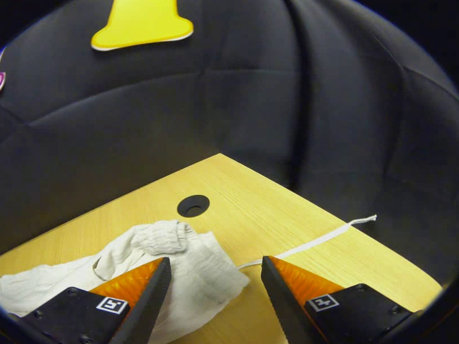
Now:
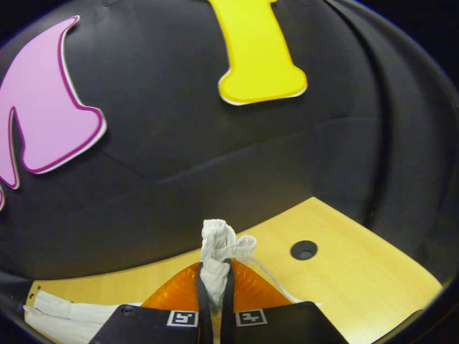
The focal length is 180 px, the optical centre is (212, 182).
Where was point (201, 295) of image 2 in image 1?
on the gripper
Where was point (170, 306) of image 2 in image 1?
on the gripper
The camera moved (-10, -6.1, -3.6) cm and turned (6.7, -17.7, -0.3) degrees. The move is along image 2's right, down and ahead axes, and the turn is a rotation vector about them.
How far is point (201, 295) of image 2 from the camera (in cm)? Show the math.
In image 1: it moves with the camera, so can't triangulate
Depth ≈ 8.2 cm
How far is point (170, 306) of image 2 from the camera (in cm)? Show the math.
In image 1: it moves with the camera, so can't triangulate
Depth ≈ 6.7 cm
